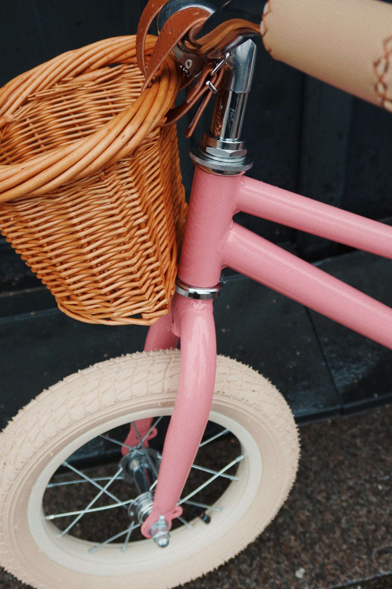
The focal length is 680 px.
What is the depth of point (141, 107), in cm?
41.4
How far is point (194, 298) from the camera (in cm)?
52.9
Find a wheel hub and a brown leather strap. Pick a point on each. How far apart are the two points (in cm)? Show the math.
Wheel hub: at (143, 483), depth ≈ 63.6 cm
Brown leather strap: at (173, 36), depth ≈ 40.2 cm
Gap in the image plane ≈ 33.0 cm
Depth gap = 63.6 - 40.2 = 23.4 cm
Straight-line distance = √(gap in the image plane² + depth gap²) = √(33.0² + 23.4²) = 40.5 cm
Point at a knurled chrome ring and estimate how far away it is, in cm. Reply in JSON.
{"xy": [220, 165], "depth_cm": 45.7}
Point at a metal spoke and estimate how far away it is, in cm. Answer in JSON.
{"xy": [89, 510], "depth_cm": 65.5}
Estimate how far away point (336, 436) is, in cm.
86.3
